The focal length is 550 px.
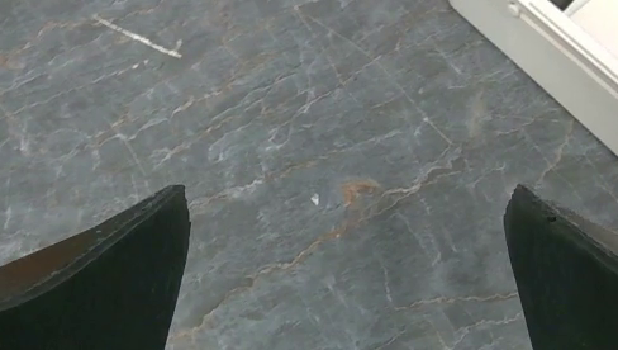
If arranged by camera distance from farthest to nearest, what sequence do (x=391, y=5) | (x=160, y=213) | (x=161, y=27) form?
(x=161, y=27) → (x=391, y=5) → (x=160, y=213)

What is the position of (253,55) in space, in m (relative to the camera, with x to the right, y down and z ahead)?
(-0.032, -0.071, 0.320)

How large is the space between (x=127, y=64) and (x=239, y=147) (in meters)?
0.093

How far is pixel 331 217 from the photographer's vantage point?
0.930 feet

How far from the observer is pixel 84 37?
34.4 centimetres

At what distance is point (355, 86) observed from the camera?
30.4 centimetres

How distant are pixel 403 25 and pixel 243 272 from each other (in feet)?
0.534

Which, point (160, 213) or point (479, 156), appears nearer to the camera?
point (160, 213)

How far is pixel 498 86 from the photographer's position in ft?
0.950

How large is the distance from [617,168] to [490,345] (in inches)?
4.34

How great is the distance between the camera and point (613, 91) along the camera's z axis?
9.07 inches

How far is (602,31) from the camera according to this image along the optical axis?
0.286 meters

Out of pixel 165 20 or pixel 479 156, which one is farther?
pixel 165 20

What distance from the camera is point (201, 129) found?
311 millimetres

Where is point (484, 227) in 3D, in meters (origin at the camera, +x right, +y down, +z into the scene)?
(0.087, 0.026, 0.269)

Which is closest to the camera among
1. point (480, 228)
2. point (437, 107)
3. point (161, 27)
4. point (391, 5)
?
point (480, 228)

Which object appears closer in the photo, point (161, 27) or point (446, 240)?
point (446, 240)

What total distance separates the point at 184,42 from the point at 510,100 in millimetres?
193

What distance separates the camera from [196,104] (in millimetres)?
317

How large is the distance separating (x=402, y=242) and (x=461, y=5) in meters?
0.135

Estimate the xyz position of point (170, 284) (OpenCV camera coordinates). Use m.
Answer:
(-0.033, 0.026, 0.138)

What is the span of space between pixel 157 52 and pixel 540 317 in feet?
0.904

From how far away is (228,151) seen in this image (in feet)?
0.998
